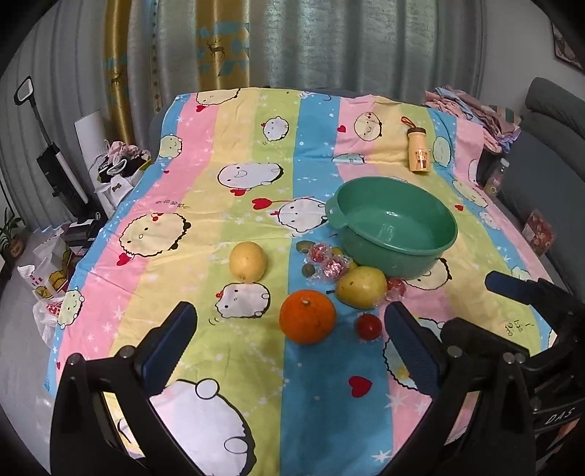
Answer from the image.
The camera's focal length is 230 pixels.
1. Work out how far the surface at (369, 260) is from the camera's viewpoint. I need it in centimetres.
28.9 cm
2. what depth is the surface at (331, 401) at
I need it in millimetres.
186 mm
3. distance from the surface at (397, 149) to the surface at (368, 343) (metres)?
0.605 m
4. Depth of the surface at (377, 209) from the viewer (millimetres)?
412 mm
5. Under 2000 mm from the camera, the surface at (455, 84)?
yes
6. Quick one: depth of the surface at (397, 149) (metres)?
0.614 m
